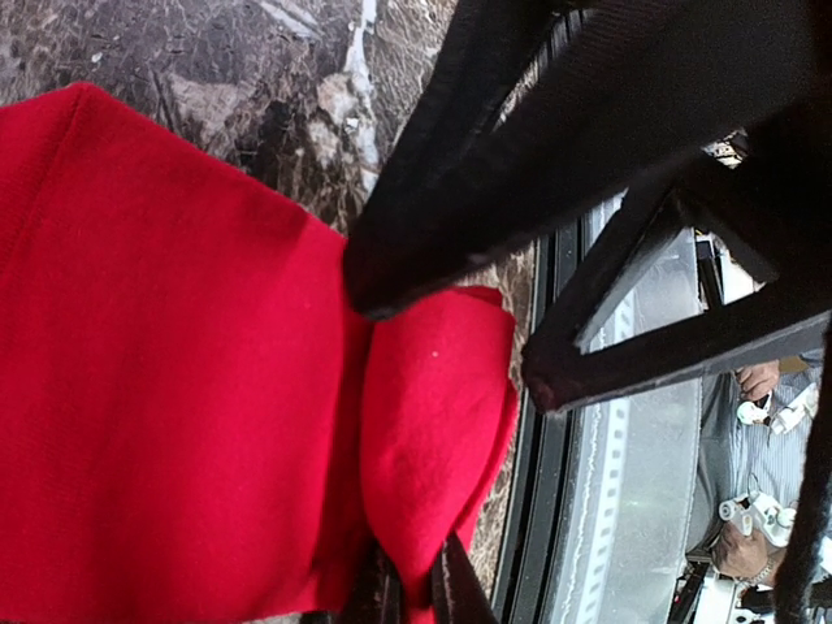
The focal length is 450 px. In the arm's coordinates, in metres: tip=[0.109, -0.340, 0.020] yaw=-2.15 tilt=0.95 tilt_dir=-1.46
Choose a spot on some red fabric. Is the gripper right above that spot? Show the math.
Red fabric: pixel (212, 429)
Going straight down, the gripper lands at: (391, 539)
Offset right in the image: about -0.041 m
Offset up in the image: about 0.030 m
Image right, in the arm's axes = (cos(yaw), sin(yaw)) = (cos(-2.15), sin(-2.15)) = (-0.547, -0.837)
Image up, in the arm's axes = (-sin(yaw), cos(yaw)) = (0.837, -0.547)
Move = offset right * image right + offset up * image up = -0.041 * (-0.547, -0.837) + 0.030 * (0.837, -0.547) = (0.048, 0.018) m
Target = tip + move = (0.109, -0.340) + (0.048, 0.018) = (0.157, -0.322) m
Length of the move = sqrt(0.048^2 + 0.018^2) = 0.051 m
Lined up (within 0.02 m)? 0.051 >= 0.02, so no
